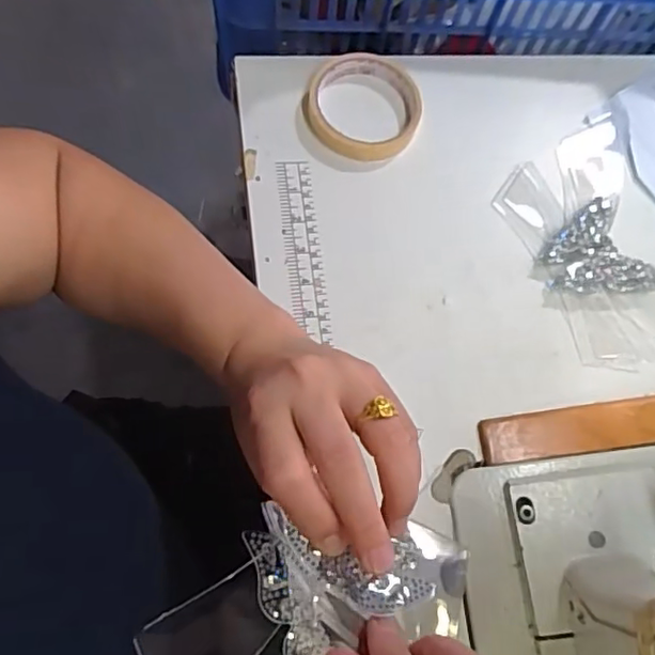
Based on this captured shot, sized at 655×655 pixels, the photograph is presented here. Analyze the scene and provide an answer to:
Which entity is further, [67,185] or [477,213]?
[477,213]

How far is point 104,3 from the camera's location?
149.3 cm

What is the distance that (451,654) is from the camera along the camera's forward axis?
0.228 meters

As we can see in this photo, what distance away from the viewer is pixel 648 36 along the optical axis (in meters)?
0.594

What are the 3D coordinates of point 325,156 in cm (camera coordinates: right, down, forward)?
(-0.2, -13.2, 50.5)

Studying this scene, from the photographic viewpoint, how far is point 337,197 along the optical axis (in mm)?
494

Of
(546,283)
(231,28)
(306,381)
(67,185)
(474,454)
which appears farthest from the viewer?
(231,28)

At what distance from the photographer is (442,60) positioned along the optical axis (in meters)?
0.556

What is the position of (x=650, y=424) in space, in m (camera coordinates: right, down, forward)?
(0.227, 0.069, 0.435)

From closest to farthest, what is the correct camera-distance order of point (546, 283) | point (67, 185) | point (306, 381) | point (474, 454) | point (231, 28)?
point (306, 381)
point (67, 185)
point (474, 454)
point (546, 283)
point (231, 28)

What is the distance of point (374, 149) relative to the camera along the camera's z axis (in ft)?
1.644

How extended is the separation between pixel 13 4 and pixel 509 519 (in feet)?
5.211

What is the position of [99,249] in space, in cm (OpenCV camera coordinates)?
(-12.5, -4.2, 35.0)

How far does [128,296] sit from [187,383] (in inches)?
10.86

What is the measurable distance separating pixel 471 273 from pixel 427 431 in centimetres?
13.0

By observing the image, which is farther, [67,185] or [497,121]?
[497,121]

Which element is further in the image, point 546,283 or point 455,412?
point 546,283

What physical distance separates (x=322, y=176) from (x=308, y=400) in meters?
0.286

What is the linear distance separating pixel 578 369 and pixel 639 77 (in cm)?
28.7

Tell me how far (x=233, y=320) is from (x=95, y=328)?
1.047 feet

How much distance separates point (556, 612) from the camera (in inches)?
15.05

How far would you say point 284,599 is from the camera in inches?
9.85

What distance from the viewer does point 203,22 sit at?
143.1 centimetres
